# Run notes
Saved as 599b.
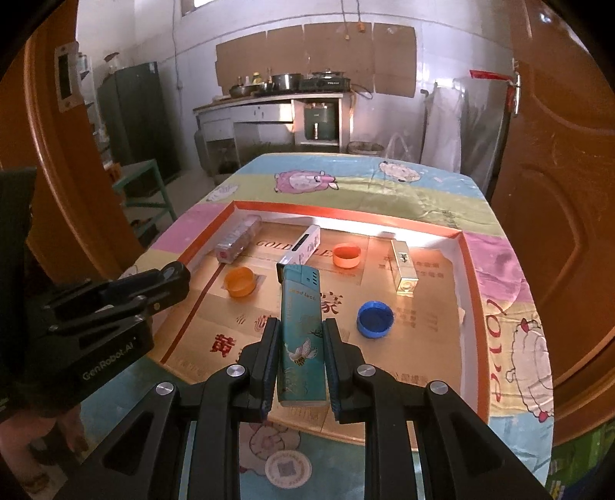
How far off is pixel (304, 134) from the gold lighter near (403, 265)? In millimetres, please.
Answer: That's roughly 1632 millimetres.
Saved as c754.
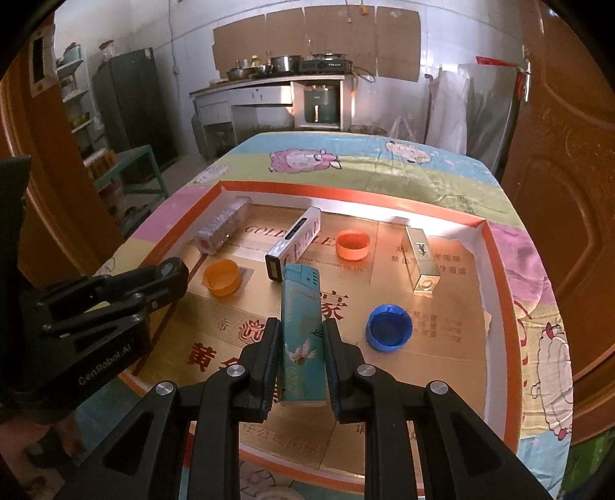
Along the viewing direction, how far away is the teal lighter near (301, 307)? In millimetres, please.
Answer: Somewhere near 127 millimetres.
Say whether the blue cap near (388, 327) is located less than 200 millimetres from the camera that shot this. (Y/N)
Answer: Y
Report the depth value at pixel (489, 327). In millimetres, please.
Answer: 137 millimetres, roughly.
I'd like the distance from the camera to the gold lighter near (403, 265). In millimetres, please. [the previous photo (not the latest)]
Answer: Close to 213 millimetres.
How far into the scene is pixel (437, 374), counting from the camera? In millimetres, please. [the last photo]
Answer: Looks like 125 millimetres.
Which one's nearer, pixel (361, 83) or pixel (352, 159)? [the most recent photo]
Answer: Closer: pixel (352, 159)
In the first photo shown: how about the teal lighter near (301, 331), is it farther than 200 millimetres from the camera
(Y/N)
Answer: N
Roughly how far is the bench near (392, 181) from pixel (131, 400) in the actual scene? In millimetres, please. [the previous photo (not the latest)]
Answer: The distance is about 492 millimetres.
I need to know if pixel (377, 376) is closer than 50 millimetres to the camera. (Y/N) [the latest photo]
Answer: N
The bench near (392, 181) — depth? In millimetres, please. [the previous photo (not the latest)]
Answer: 398 millimetres, roughly.
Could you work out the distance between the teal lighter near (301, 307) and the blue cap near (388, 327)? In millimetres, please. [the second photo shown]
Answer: Around 62 millimetres.
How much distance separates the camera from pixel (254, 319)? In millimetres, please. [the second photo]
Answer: Approximately 165 millimetres.
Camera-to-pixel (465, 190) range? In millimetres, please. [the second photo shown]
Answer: Around 285 millimetres.
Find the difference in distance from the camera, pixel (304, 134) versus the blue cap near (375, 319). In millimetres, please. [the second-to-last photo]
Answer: Pixel (304, 134) is farther by 1361 millimetres.
